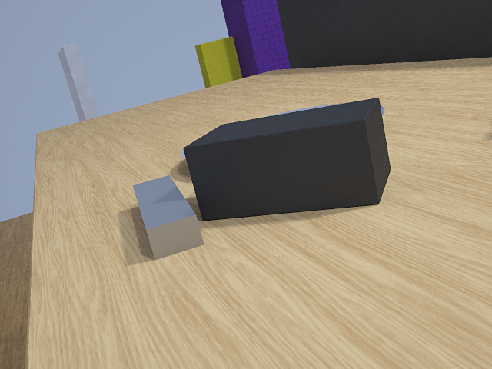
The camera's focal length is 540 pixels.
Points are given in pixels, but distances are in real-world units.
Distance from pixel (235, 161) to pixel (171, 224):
6.6 cm
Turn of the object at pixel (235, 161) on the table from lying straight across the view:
21 deg
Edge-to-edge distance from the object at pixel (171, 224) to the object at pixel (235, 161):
0.8 cm
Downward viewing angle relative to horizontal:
15 deg
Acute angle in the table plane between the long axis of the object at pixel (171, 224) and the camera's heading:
12 deg
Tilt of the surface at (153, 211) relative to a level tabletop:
0 deg
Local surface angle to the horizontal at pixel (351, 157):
90 deg
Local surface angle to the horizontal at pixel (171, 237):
90 deg
